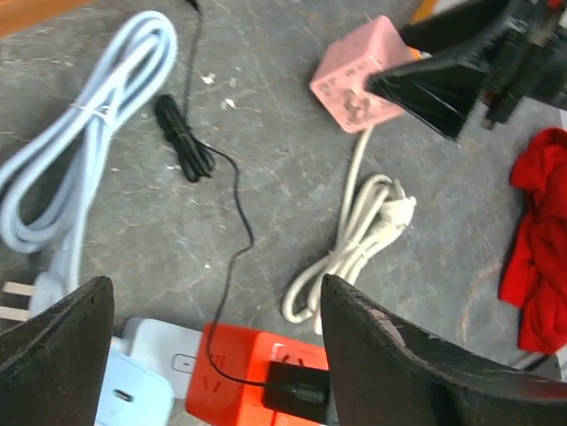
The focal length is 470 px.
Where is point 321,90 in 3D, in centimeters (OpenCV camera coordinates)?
(3.0, -10.4, 40.9)

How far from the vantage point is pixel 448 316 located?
52.5cm

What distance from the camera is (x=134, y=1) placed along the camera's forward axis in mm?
325

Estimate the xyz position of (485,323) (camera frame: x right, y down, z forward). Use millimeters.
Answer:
(228, 127, 568)

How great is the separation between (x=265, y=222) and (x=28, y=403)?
307 millimetres

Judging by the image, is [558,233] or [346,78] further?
[558,233]

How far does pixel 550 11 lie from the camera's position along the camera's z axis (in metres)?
0.289

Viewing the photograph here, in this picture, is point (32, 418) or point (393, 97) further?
point (393, 97)

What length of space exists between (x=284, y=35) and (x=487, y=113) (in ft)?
0.576

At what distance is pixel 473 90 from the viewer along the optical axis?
13.12 inches

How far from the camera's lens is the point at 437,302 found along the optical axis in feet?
1.688

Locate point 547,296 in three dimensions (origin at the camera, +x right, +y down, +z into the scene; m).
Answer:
(0.317, 0.102, 0.614)

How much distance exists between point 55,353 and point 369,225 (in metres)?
0.367

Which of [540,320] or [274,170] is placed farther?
[540,320]

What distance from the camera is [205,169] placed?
334 millimetres

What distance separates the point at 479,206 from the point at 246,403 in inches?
16.82

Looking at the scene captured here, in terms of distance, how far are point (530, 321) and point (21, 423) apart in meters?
0.639

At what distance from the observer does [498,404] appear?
5.7cm

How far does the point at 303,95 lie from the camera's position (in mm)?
421

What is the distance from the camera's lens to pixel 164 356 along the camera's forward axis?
0.935ft

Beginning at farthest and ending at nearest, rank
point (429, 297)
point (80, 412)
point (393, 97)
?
point (429, 297) > point (393, 97) > point (80, 412)

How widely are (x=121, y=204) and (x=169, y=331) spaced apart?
0.089m

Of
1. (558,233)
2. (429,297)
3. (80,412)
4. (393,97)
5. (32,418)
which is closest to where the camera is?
(32,418)
